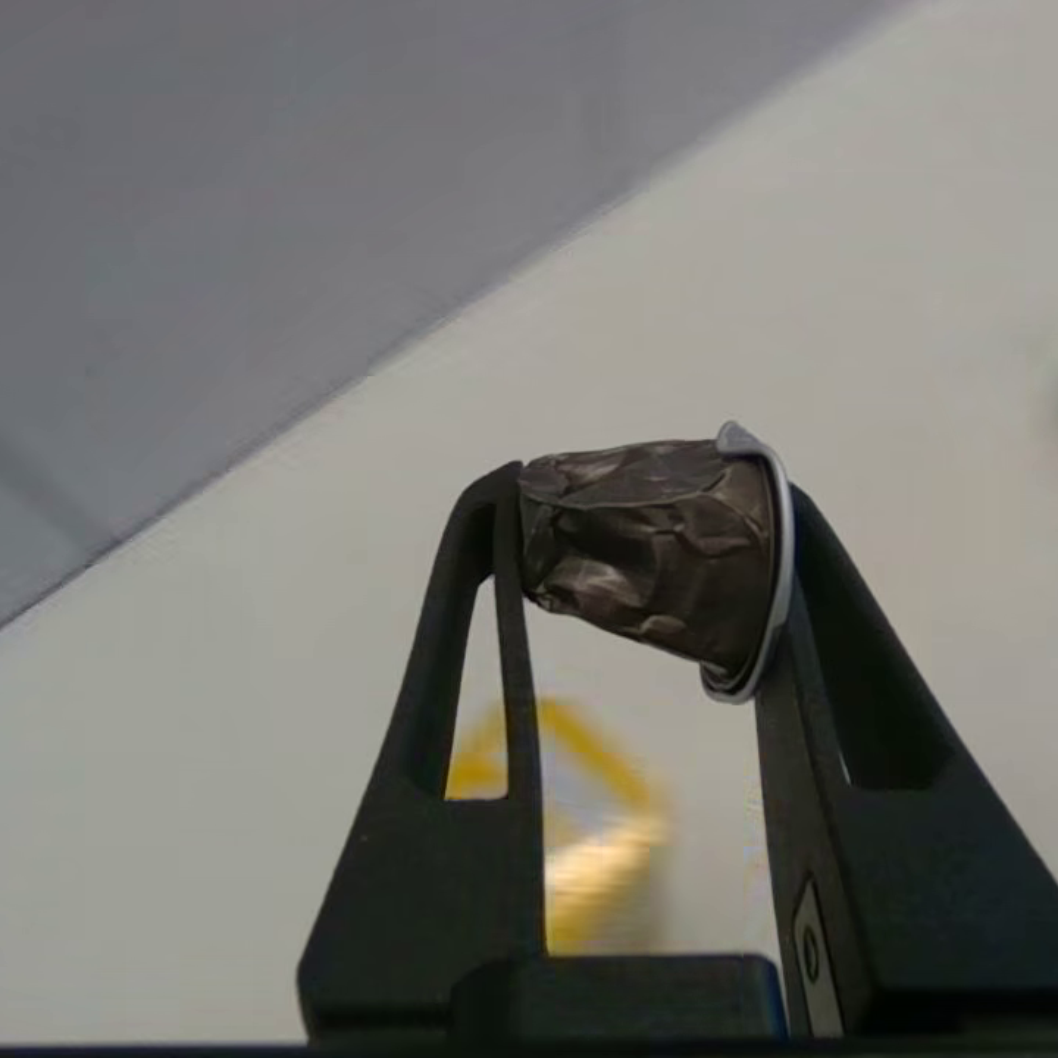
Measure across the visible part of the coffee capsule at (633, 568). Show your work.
True size ≈ 3.0 cm
Endpoints: (524, 574), (792, 560)
Size in the image = √((792 − 524)² + (574 − 560)²) = 268 px
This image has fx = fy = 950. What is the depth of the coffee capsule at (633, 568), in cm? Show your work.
Distance = focal length × true size / size in the image = 950 × 3.0 / 268 = 10.6 cm
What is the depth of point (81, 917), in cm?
48.2
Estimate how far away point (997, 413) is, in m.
0.547
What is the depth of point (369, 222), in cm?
54.5
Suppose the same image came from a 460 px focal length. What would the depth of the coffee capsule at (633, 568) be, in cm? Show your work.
Distance = focal length × true size / size in the image = 460 × 3.0 / 268 = 5.1 cm
